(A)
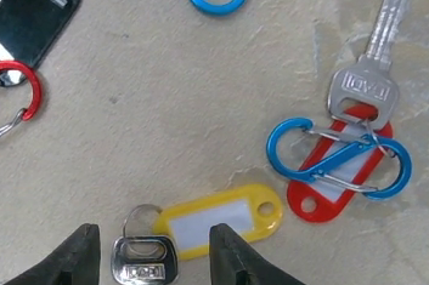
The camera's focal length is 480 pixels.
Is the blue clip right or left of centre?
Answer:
right
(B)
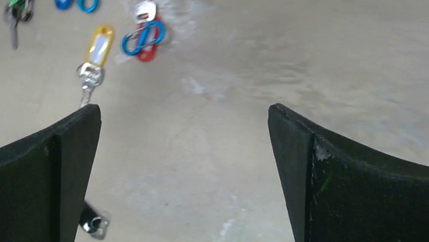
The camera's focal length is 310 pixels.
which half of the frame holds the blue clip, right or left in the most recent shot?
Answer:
left
